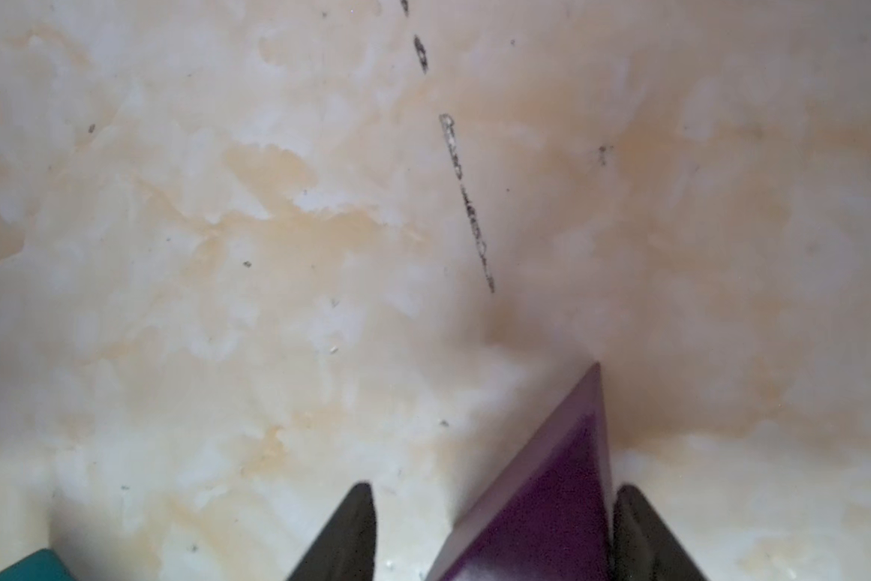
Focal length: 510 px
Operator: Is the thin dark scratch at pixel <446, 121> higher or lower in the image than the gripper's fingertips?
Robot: higher
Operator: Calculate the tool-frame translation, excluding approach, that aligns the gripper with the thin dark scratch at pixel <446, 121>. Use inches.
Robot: left: 0.4 in, then up: 2.2 in
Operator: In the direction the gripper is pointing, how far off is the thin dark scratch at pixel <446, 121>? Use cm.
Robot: 6.1 cm
